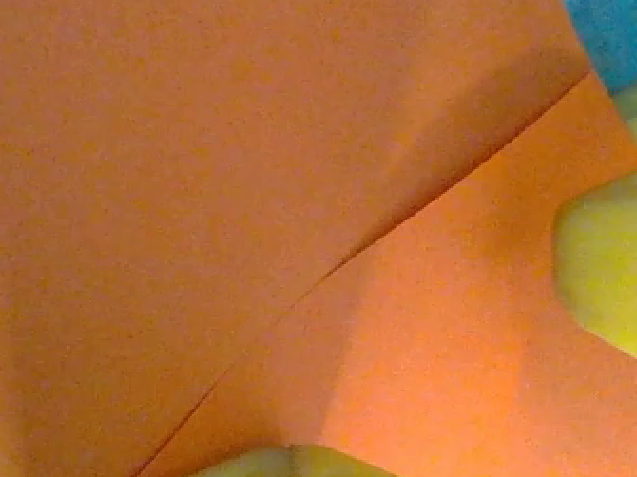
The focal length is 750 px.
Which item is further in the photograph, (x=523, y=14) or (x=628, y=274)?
(x=523, y=14)

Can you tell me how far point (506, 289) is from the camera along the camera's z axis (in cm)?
11.3

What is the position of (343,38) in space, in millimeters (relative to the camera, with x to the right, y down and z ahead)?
(3, -24, 90)

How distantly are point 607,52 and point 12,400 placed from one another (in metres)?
0.107

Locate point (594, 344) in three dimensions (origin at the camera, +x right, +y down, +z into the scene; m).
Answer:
(0.044, 0.017, 0.122)

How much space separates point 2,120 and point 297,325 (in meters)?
0.043

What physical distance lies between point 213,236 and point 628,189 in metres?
0.049

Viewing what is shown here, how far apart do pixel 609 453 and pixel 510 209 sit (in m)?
0.048

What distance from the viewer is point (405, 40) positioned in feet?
0.316

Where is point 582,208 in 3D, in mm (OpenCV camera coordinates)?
(32, -4, 92)

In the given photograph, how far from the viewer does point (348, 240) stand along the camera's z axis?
0.311 ft

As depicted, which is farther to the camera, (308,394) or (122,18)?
(308,394)

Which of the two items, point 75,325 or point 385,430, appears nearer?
point 75,325

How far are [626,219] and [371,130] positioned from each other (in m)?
0.032

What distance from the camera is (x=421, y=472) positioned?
10.9 centimetres

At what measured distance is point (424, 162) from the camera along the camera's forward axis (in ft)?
0.332

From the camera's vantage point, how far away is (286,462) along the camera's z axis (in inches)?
3.36

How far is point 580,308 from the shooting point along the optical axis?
0.313ft

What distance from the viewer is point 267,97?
0.084 meters

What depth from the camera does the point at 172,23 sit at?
7.5cm
